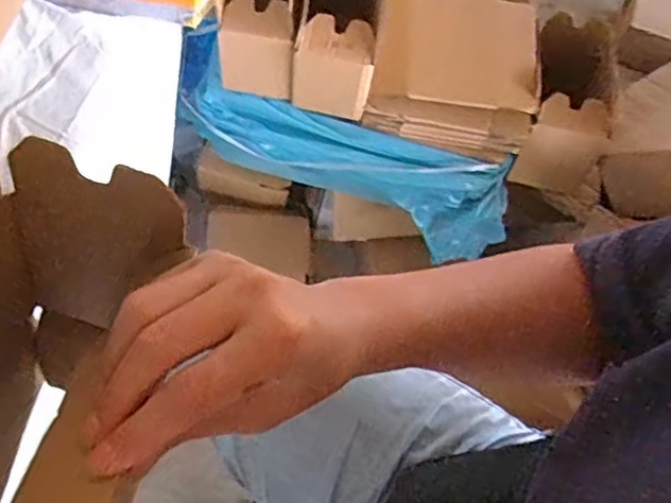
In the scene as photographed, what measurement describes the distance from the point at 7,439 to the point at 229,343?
8.39 inches

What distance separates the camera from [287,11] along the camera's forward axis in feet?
2.51

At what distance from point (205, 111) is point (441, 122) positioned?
1.069 feet

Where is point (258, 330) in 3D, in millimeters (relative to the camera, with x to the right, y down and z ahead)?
(-29, 29, 238)

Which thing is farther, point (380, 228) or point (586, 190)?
point (380, 228)

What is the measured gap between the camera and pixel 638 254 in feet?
1.20

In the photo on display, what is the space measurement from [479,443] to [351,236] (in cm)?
61.6

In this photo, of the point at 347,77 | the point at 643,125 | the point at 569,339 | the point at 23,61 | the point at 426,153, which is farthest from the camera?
the point at 643,125

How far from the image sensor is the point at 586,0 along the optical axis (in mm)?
1740

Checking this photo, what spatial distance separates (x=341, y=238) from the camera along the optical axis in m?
1.13

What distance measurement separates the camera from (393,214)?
110.2cm

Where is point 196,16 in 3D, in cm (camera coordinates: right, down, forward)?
(-13.2, -22.1, 59.4)

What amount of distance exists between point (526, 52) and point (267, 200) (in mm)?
477

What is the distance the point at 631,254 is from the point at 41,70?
1.592 feet

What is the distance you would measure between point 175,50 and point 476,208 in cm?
47.3

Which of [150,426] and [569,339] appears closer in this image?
[150,426]

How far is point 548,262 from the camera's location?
1.266 ft

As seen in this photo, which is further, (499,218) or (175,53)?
(499,218)

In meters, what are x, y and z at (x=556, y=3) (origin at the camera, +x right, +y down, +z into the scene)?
(0.536, -0.614, 1.681)

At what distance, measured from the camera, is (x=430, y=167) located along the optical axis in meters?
0.89

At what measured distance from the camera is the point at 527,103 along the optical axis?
33.36 inches

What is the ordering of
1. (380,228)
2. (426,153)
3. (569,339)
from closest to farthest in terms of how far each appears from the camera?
(569,339) < (426,153) < (380,228)

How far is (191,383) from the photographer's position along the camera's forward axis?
0.762 feet
